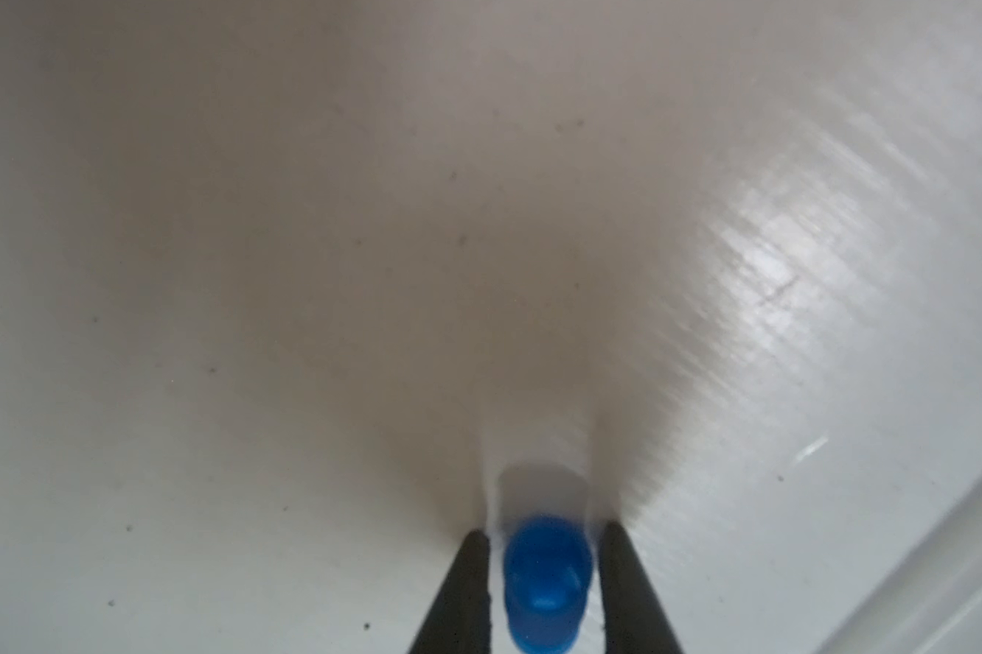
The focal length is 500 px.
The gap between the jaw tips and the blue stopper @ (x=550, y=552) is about 1.0 centimeters.
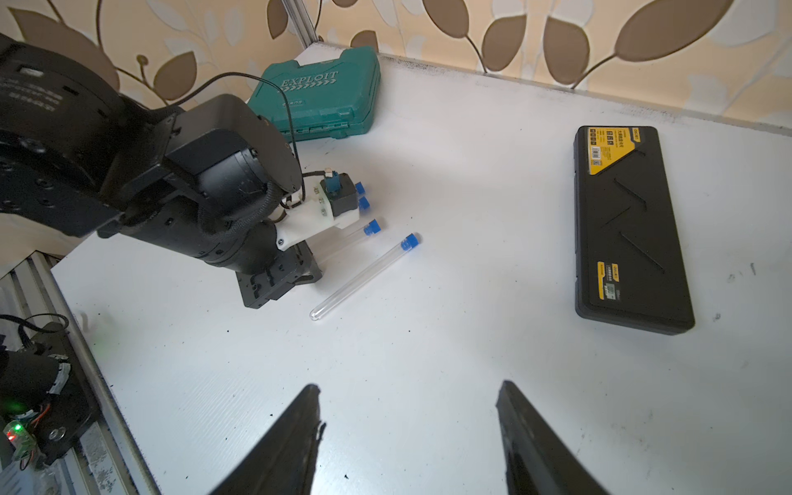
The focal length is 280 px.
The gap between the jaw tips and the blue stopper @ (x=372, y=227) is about 31.1 centimeters.
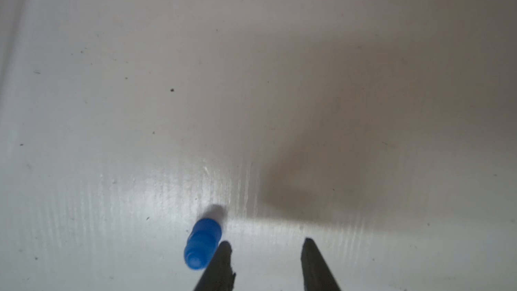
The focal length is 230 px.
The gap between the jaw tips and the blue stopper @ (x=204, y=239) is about 3.1 centimeters.
